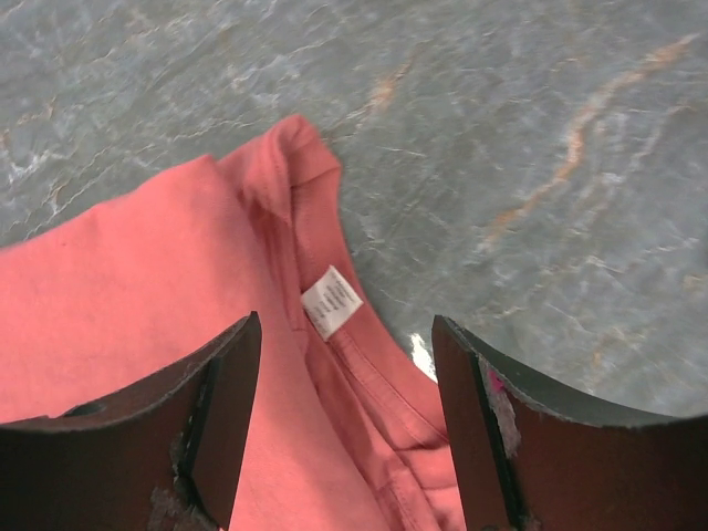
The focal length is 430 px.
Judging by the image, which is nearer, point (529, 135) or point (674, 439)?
point (674, 439)

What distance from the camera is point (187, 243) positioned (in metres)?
0.190

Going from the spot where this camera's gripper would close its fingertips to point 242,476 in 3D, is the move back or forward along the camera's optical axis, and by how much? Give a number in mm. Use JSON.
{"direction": "forward", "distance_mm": 31}

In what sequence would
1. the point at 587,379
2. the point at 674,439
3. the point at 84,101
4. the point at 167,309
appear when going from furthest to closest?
the point at 84,101 → the point at 587,379 → the point at 167,309 → the point at 674,439

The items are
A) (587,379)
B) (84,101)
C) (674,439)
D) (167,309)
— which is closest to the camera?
(674,439)

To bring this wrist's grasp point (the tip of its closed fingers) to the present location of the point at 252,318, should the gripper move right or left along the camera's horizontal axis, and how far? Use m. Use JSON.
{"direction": "left", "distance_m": 0.031}

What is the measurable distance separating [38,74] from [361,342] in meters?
0.244

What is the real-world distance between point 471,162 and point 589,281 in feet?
0.300

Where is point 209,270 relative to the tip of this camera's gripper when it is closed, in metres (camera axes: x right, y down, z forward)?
(-0.060, -0.019, 0.038)

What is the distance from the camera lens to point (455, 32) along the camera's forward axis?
9.90 inches

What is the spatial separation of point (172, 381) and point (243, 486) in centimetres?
11.3

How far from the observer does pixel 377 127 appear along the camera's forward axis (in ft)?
0.804

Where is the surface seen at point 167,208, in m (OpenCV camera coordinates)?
(-0.082, -0.026, 0.192)

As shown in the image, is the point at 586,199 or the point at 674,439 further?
the point at 586,199

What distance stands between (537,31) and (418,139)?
9.7cm

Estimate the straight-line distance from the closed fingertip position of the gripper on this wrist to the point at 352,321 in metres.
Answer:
0.082

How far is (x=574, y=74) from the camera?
248 mm

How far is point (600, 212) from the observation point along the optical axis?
238 millimetres

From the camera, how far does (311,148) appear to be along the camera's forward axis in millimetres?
230

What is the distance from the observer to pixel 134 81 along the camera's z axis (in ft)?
0.819

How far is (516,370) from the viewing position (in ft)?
0.316

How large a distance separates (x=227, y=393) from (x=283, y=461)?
8.6cm

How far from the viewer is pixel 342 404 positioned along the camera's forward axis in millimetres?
224

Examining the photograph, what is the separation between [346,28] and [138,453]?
0.254m

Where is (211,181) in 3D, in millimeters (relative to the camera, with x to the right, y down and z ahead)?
(-62, -38, 192)

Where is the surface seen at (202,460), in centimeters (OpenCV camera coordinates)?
(-3.2, 4.2, 9.2)
